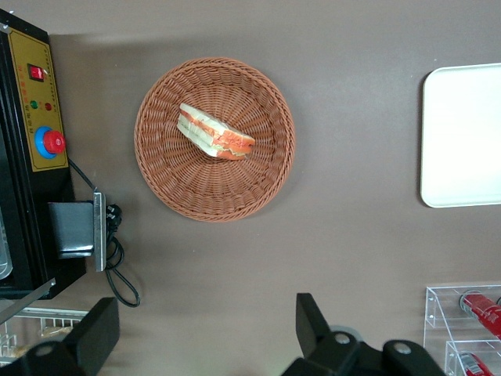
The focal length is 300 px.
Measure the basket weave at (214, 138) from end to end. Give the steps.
Real span ≈ 29.3 cm
Edges: (214, 58), (214, 221)
Apparent span = 221 - 58 = 163 px
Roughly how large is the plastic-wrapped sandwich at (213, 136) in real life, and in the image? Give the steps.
Real span ≈ 14.5 cm
Edges: (178, 118), (247, 155)
Apparent span = sqrt((247 - 178)^2 + (155 - 118)^2) = 78 px
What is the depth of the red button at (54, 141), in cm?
54.5
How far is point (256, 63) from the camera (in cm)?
57.6
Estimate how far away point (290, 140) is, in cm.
54.5
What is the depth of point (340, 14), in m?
0.56
